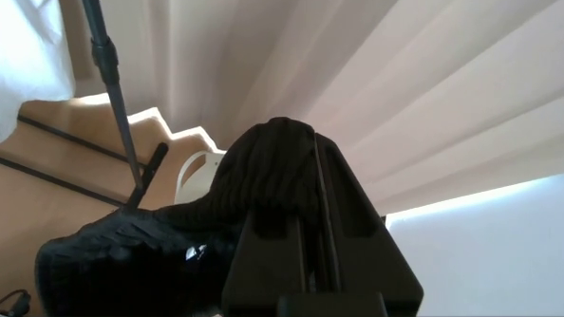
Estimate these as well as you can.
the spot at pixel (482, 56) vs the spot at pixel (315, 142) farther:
the spot at pixel (482, 56)
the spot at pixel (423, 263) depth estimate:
1154 mm
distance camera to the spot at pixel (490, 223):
955 mm
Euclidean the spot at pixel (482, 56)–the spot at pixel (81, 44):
1023 mm
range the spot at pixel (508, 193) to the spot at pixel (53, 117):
1583 mm
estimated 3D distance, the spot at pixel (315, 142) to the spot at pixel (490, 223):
1064 mm
